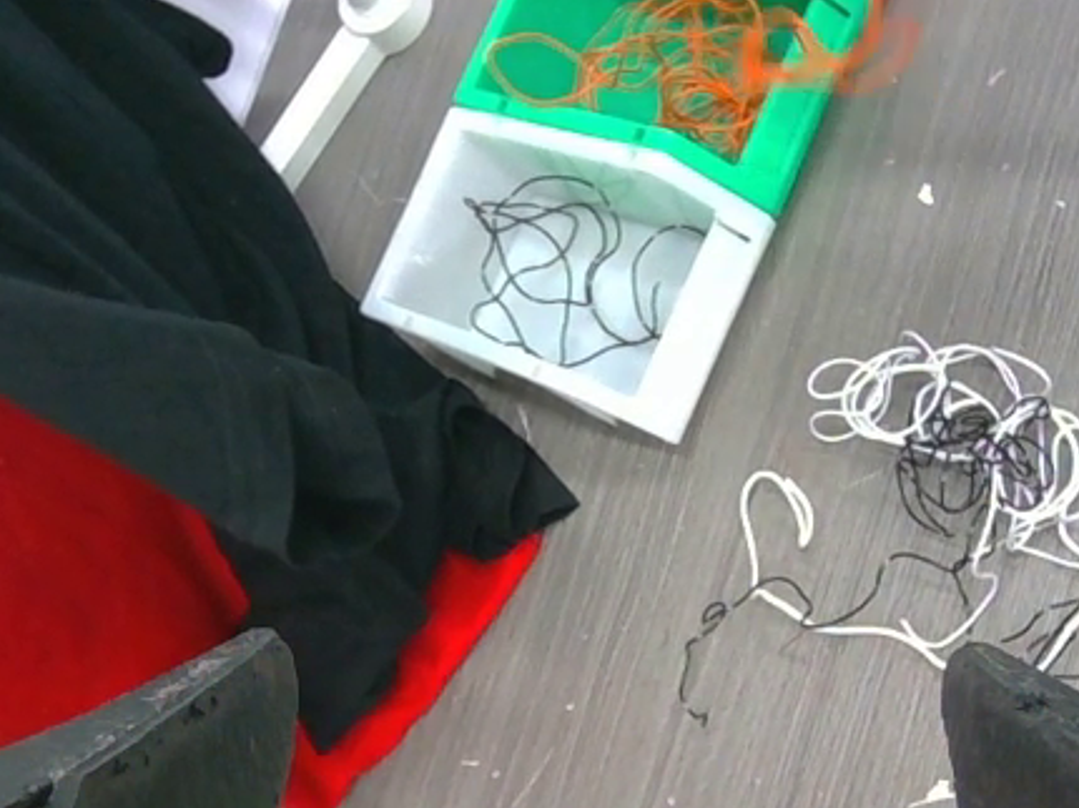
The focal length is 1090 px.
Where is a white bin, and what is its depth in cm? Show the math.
Pixel: (696, 232)
Edge pixels: (519, 375), (621, 146)
Span in pixels = √((621 − 519)² + (375 − 146)²) = 251 px
Real span ≈ 11.9 cm
Depth = focal length × real span ÷ span in pixels = 1090 × 11.9 ÷ 251 = 51.7 cm
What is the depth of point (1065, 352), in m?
0.477
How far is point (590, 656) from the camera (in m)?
0.556
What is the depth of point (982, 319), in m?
0.497
